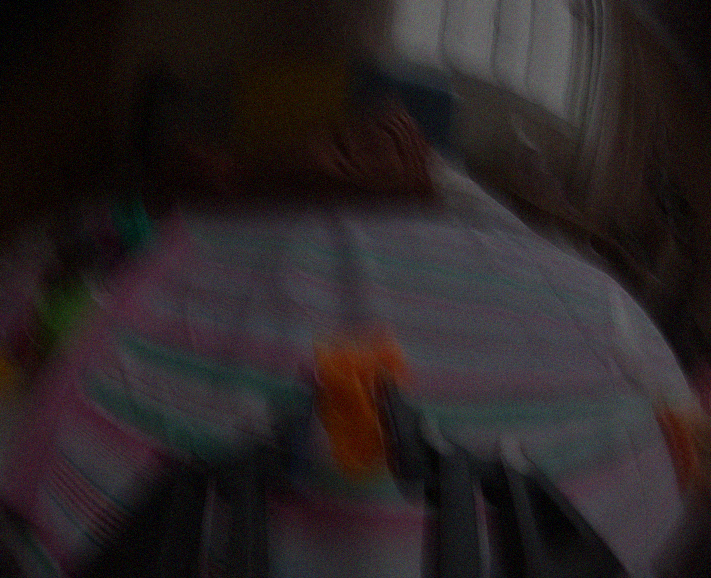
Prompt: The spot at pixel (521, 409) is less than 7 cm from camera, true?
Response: no

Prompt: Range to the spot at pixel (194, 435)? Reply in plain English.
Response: The distance from the camera to the spot at pixel (194, 435) comes out to 11.7 cm.

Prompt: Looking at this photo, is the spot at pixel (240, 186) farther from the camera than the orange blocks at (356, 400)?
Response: yes

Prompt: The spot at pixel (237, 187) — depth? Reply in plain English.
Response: The distance from the camera to the spot at pixel (237, 187) is 33.3 cm.

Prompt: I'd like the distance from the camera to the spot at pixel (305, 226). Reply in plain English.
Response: The range from the camera to the spot at pixel (305, 226) is 31.1 cm.

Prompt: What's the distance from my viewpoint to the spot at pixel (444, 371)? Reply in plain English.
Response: The spot at pixel (444, 371) appears at a camera distance of 17.4 cm.

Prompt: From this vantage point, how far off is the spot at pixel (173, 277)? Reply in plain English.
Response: The camera sees the spot at pixel (173, 277) at a depth of 20.9 cm.

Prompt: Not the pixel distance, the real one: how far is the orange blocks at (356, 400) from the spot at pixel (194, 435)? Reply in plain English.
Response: As the crow flies, the orange blocks at (356, 400) to the spot at pixel (194, 435) is 9.0 cm.

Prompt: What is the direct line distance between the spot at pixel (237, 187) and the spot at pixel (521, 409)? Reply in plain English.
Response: Between the spot at pixel (237, 187) and the spot at pixel (521, 409), the distance is 40.8 cm.

